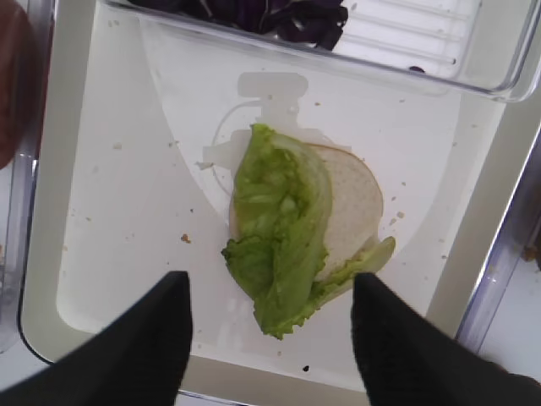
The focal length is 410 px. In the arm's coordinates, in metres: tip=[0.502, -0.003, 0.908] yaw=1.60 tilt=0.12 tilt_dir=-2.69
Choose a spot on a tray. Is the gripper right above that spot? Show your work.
Tray: at (104, 243)
Where the gripper would land: (280, 203)
Gap right in the image ~ -0.109 m
Gap up in the image ~ -0.037 m
Image right, in the arm's axes = (cos(yaw), sin(yaw)) = (cos(1.60), sin(1.60)) = (-0.029, 1.000)
Image up, in the arm's axes = (-sin(yaw), cos(yaw)) = (-1.000, -0.029)
Move = gap right * image right + gap up * image up = -0.109 * (-0.029, 1.000) + (-0.037) * (-1.000, -0.029) = (0.040, -0.108) m
New position = tip + move = (0.502, -0.003) + (0.040, -0.108) = (0.542, -0.111) m
Length of the move = sqrt(0.040**2 + (-0.108)**2) = 0.115 m
Lined up (within 0.02 m)? 0.115 >= 0.02, so no
